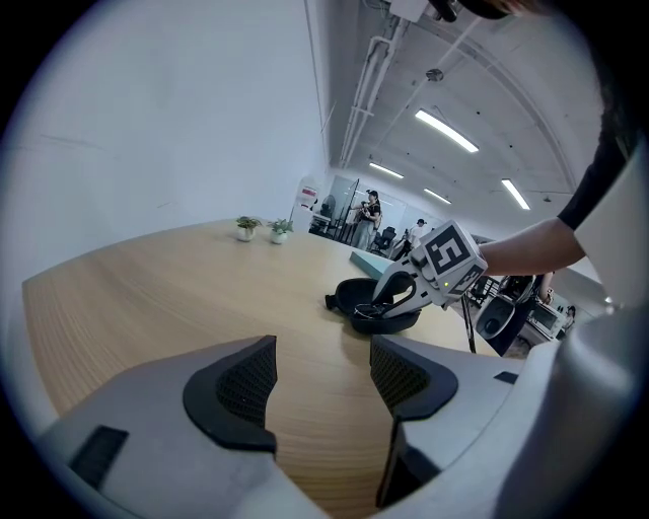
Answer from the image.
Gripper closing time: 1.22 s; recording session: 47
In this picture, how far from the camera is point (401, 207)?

193.5 inches.

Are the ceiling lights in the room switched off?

No, they are switched on.

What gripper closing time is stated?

The stated gripper closing time is 1.22 s.

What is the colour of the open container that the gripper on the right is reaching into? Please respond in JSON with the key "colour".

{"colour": "black"}

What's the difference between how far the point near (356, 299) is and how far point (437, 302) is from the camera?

4.5 inches.

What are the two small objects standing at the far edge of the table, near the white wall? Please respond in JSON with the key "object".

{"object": "potted plants"}

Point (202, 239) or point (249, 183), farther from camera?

Point (249, 183).

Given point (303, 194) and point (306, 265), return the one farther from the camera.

Point (303, 194).

